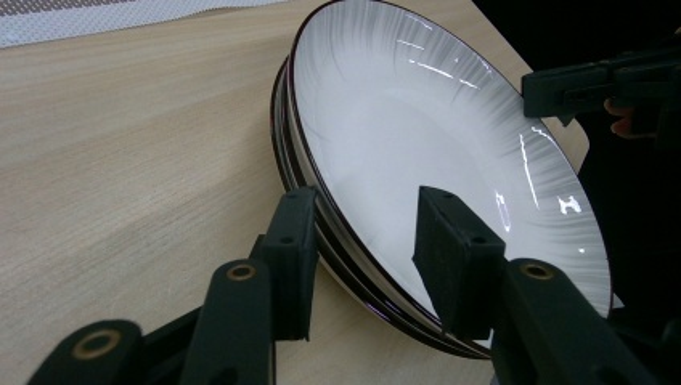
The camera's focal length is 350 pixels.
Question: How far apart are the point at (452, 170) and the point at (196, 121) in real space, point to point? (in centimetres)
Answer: 14.0 centimetres

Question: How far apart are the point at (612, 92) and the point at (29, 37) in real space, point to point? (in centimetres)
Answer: 27.9 centimetres

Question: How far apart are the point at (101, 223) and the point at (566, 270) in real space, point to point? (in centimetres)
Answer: 21.3 centimetres

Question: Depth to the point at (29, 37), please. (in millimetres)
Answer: 135 millimetres

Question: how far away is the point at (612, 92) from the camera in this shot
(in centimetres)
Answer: 19.3 centimetres

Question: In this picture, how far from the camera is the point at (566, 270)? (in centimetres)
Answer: 18.2 centimetres

